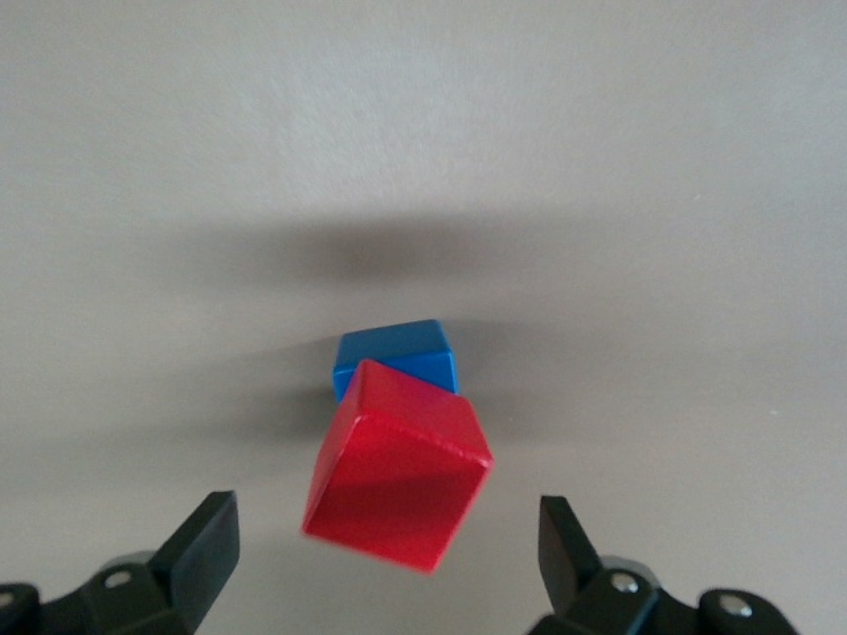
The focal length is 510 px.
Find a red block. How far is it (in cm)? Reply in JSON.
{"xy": [396, 466], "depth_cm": 16.5}
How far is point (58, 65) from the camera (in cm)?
21.2
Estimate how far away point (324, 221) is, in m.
0.237
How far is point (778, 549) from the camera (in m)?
0.308
